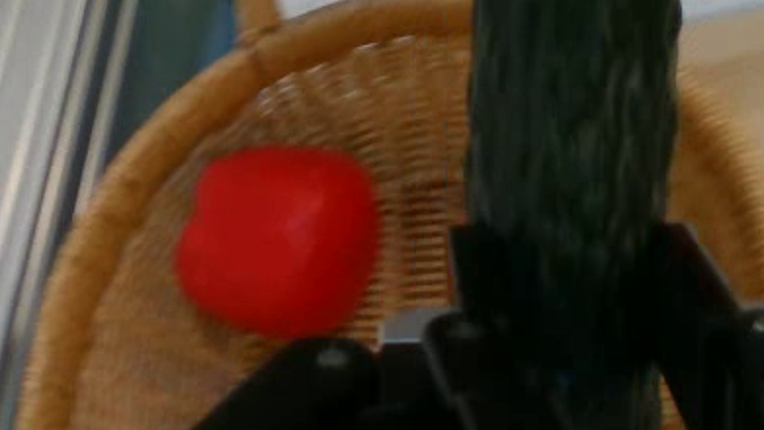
- breadth of the tomato (millimetres): 72
- spatial distance the basket at pixel (149, 264) to the cucumber at pixel (591, 12) (millimetres): 335
- the basket range from camera (millimetres): 466
